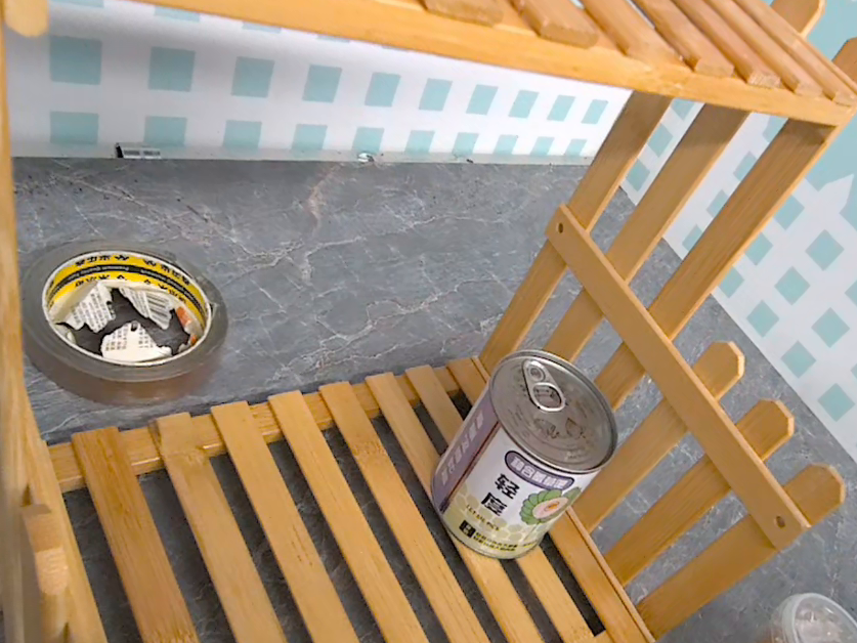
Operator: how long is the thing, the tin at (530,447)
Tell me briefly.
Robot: The estimated length of the tin at (530,447) is 10.9 centimetres.
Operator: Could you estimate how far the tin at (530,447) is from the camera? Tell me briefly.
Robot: In this image, the depth of the tin at (530,447) is roughly 33.3 centimetres.
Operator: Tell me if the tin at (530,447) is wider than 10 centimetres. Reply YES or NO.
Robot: NO
